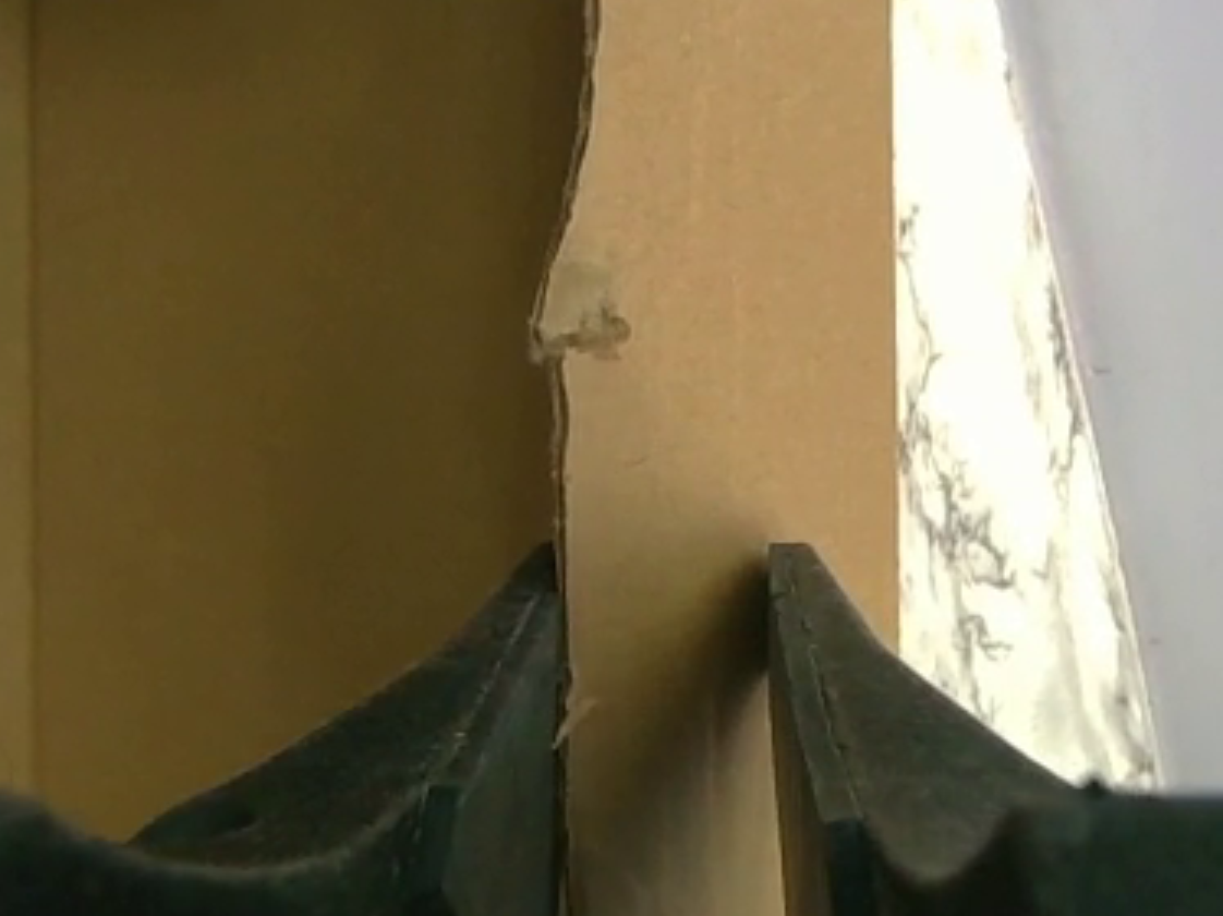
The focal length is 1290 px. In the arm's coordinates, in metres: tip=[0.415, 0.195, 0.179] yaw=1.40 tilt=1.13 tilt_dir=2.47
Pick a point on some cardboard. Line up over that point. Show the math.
Cardboard: pixel (165, 1)
Spot straight below the gripper: (414, 555)
Offset right in the image ~ -0.016 m
Offset up in the image ~ 0.097 m
Image right, in the arm's axes = (cos(yaw), sin(yaw)) = (cos(1.40), sin(1.40)) = (0.170, 0.985)
Image up, in the arm's axes = (-sin(yaw), cos(yaw)) = (-0.985, 0.170)
Move = offset right * image right + offset up * image up = -0.016 * (0.170, 0.985) + 0.097 * (-0.985, 0.170) = (-0.098, 0.001) m
Target = tip + move = (0.415, 0.195) + (-0.098, 0.001) = (0.317, 0.196) m
Distance to move = sqrt((-0.098)**2 + 0.001**2) = 0.098 m
Lined up before moving (within 0.02 m)? 0.098 >= 0.02, so no
